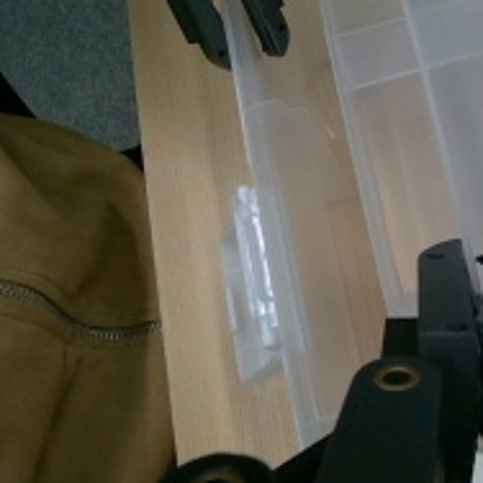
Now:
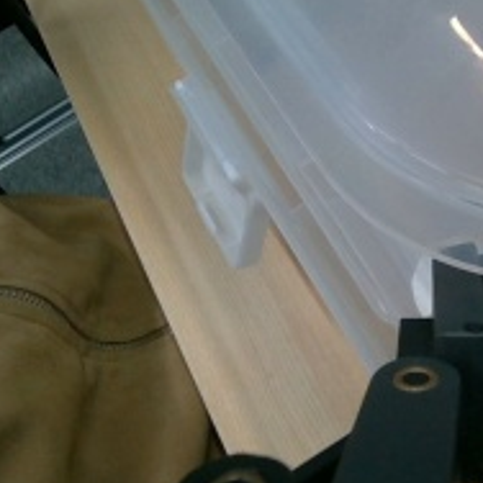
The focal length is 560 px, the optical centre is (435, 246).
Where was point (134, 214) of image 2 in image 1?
[148, 199]
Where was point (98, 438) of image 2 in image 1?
[67, 438]
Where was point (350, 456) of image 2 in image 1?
on the gripper
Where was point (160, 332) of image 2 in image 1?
[149, 327]
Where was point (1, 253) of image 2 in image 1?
[2, 233]
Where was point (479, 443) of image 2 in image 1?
on the gripper
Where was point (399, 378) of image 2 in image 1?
on the gripper
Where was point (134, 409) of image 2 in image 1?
[108, 409]
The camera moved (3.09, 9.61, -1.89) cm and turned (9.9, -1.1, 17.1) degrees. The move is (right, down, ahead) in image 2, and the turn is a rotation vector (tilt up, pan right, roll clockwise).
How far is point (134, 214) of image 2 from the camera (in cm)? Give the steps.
Same point in image 1: (148, 199)
Lens distortion: small
With the camera's turn undone = (148, 199) rotated by (-9.9, 1.1, -17.1) degrees = (171, 380)
Parallax in y = 380 − 214 = 166 px
Pixels from centre = 380 − 246 = 134 px
Depth = (focal length × move down − pixels from centre × move ahead) / parallax = (560 × 9.61 − 134 × (-1.89)) / 166 = (5381.6 − (-253.26)) / 166 = 5634.86 / 166 = 33.9 cm
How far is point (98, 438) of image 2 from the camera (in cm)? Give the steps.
Same point in image 1: (67, 438)
Lens distortion: small
With the camera's turn undone = (67, 438) rotated by (-9.9, 1.1, -17.1) degrees = (141, 661)
Parallax in y = 661 − 438 = 223 px
Pixels from centre = 661 − 246 = 415 px
Depth = (focal length × move down − pixels from centre × move ahead) / parallax = (560 × 9.61 − 415 × (-1.89)) / 223 = (5381.6 − (-784.35)) / 223 = 6165.95 / 223 = 27.6 cm
